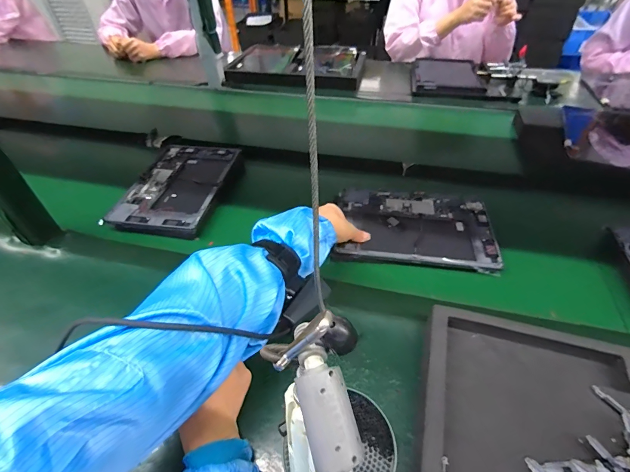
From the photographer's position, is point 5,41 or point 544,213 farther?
point 5,41

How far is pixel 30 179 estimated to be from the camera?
2.279 ft

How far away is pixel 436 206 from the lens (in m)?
0.61

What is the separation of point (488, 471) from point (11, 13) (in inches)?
83.42

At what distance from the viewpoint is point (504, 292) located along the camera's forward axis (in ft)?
1.61

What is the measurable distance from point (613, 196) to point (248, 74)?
38.54 inches

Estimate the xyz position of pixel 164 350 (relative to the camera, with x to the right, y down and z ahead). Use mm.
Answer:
(-113, 86, 254)

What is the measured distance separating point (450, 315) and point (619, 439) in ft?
0.63

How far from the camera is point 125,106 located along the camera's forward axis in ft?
3.27

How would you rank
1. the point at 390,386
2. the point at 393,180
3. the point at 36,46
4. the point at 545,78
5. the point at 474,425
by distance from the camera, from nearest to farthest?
the point at 474,425
the point at 390,386
the point at 393,180
the point at 545,78
the point at 36,46

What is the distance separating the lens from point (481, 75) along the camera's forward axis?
1027 millimetres

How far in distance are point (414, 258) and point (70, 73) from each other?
1302 mm

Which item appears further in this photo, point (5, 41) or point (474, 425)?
point (5, 41)

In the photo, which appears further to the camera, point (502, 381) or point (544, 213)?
point (544, 213)

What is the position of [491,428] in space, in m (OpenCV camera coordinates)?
(0.184, 0.201, 0.353)

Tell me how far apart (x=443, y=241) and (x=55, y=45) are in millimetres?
1747

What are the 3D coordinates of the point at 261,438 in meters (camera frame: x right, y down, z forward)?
(-0.057, 0.217, 0.363)

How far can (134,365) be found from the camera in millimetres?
236

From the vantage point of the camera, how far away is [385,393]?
15.61 inches

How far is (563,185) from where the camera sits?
0.70 metres

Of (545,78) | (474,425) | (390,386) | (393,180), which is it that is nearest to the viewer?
(474,425)

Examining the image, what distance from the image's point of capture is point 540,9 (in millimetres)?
2130

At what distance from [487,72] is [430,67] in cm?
18.2
